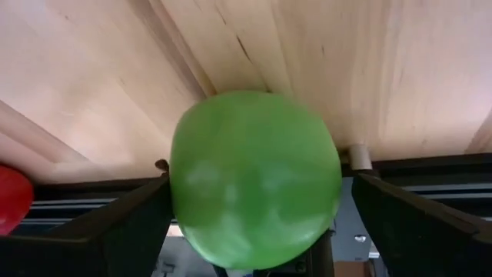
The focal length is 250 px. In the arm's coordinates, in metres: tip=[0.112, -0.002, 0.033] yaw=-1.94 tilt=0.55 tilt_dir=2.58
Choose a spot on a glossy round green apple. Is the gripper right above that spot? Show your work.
Glossy round green apple: at (254, 178)
Going straight down, the gripper lands at: (268, 182)
Error right in the image ≈ -0.005 m
Error up in the image ≈ 0.019 m
Image right, in the arm's axes = (cos(yaw), sin(yaw)) = (cos(-1.94), sin(-1.94)) = (-0.361, -0.933)
Image up, in the arm's axes = (-sin(yaw), cos(yaw)) = (0.933, -0.361)
Move = error right * image right + error up * image up = -0.005 * (-0.361, -0.933) + 0.019 * (0.933, -0.361) = (0.020, -0.002) m
New position = tip + move = (0.112, -0.002) + (0.020, -0.002) = (0.132, -0.004) m
Distance to move = sqrt(0.020^2 + (-0.002)^2) = 0.02010 m
Lined up (within 0.02 m)? 0.02010 >= 0.02, so no
